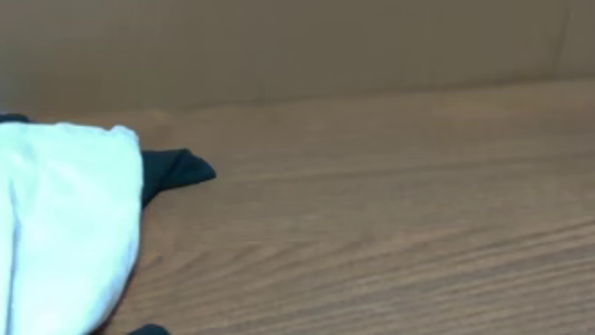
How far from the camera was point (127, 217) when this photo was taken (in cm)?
39.7

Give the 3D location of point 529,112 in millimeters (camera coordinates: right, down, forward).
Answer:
(231, -55, 586)

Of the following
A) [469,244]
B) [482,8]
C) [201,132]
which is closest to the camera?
[469,244]

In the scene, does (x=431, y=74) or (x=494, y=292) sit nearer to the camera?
(x=494, y=292)

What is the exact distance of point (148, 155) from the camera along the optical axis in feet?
1.616

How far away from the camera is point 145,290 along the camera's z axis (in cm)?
36.9

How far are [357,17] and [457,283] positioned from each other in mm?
318

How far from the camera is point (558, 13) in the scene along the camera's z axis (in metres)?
0.624

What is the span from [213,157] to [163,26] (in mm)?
149

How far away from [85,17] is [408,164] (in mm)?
333

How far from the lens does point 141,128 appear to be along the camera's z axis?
57.3cm

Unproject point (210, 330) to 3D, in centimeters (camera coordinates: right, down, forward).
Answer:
(-5.1, 9.4, 33.8)

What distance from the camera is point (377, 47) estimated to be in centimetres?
61.2

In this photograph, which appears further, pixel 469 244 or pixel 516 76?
pixel 516 76

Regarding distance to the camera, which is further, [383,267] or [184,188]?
[184,188]

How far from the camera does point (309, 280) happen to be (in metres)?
0.375

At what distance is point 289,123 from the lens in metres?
0.578

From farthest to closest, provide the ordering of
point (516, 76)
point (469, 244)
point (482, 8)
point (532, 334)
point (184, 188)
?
point (516, 76), point (482, 8), point (184, 188), point (469, 244), point (532, 334)

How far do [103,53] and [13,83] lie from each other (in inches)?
3.87

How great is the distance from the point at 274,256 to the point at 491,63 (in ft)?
1.239

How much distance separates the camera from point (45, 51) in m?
0.567

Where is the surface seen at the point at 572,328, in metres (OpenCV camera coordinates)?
(0.156, 0.092, 0.334)

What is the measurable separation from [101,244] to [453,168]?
0.289 m
